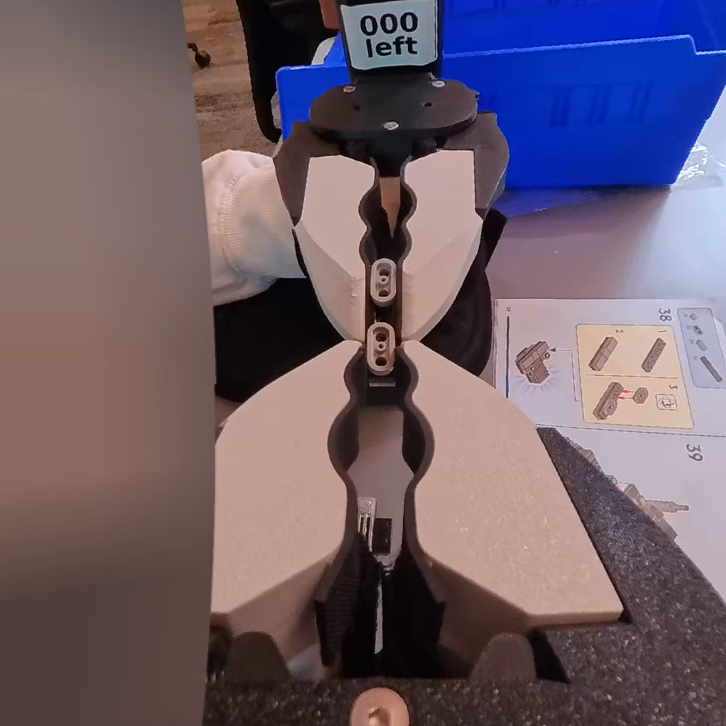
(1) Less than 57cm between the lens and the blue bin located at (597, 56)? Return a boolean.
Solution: true
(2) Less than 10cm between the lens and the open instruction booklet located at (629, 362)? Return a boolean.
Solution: false
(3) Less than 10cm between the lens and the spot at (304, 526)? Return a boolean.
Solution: true
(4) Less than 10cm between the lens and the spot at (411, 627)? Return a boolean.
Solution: false
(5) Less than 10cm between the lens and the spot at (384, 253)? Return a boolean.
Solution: false
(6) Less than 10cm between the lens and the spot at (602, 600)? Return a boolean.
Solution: true
